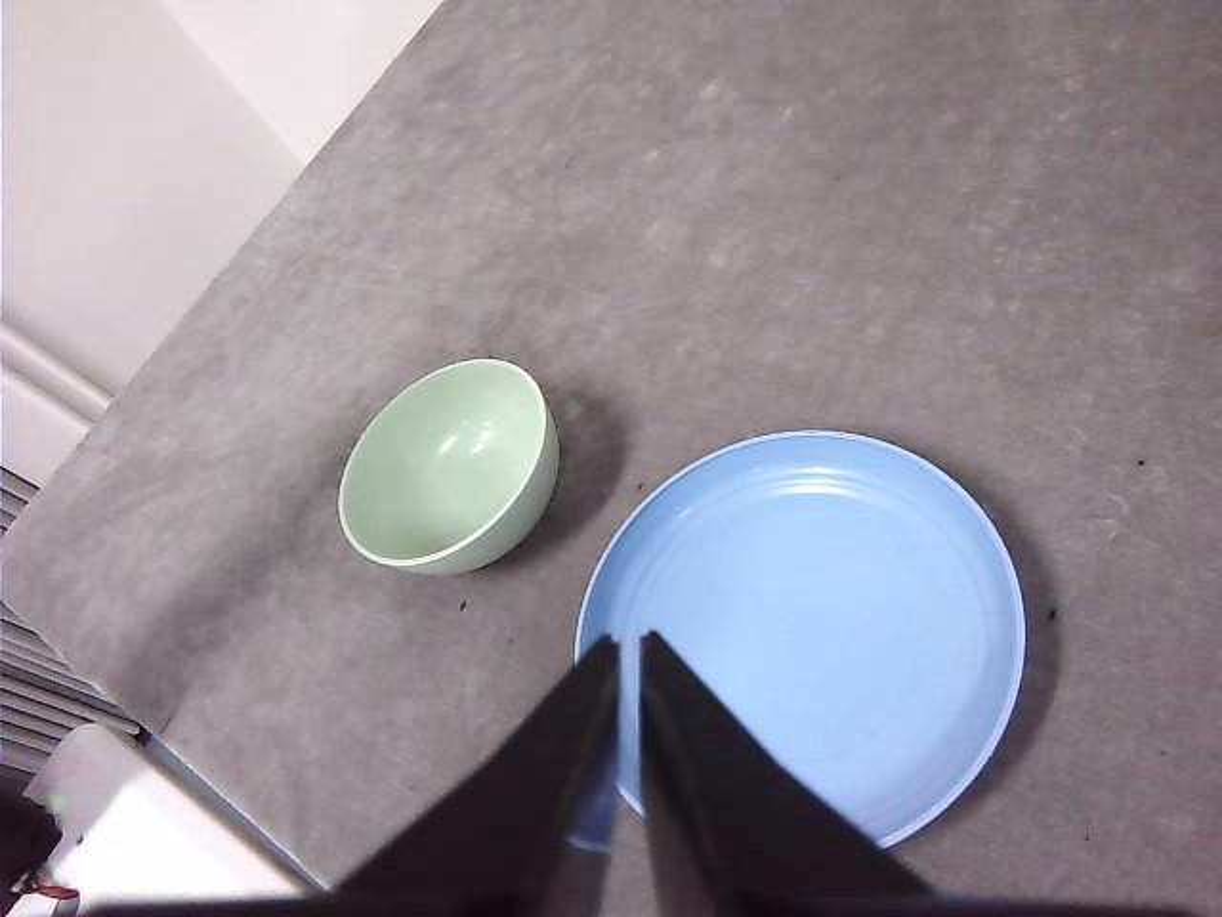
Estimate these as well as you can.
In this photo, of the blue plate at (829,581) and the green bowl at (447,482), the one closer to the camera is the blue plate.
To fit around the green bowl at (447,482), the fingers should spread 13.2 cm.
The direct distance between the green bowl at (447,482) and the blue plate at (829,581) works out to 25.2 cm.
